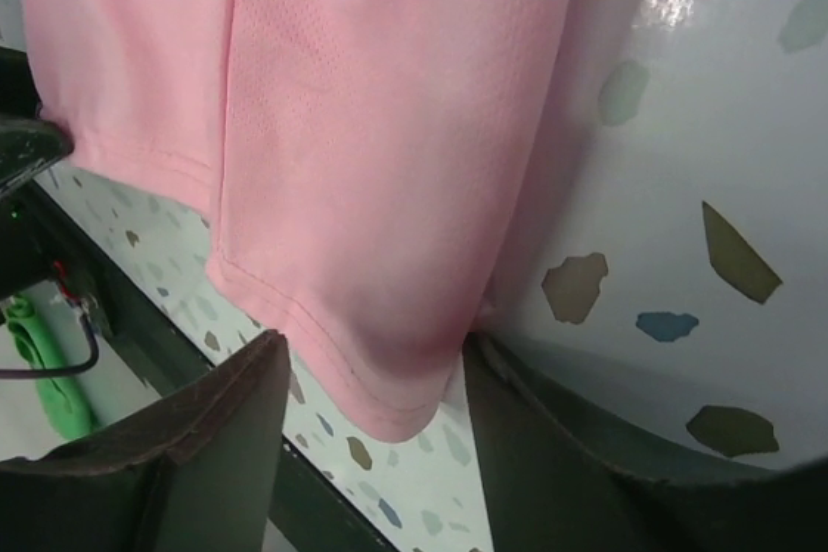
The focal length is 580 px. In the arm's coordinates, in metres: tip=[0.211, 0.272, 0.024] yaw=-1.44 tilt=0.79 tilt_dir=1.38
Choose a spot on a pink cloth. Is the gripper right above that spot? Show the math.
Pink cloth: pixel (321, 76)
Spot straight below the gripper: (375, 340)
Gap right in the image ≈ -0.022 m
Gap up in the image ≈ 0.060 m
Image right, in the arm's axes = (cos(yaw), sin(yaw)) = (cos(-1.44), sin(-1.44)) = (0.130, -0.991)
Image up, in the arm's axes = (-sin(yaw), cos(yaw)) = (0.991, 0.130)
Move = gap right · image right + gap up · image up = -0.022 · (0.130, -0.991) + 0.060 · (0.991, 0.130) = (0.057, 0.030) m
New position = tip + move = (0.211, 0.272) + (0.057, 0.030) = (0.268, 0.302) m
Distance to move = √(0.057² + 0.030²) = 0.064 m
Lined up (within 0.02 m)? 0.064 ≥ 0.02, so no
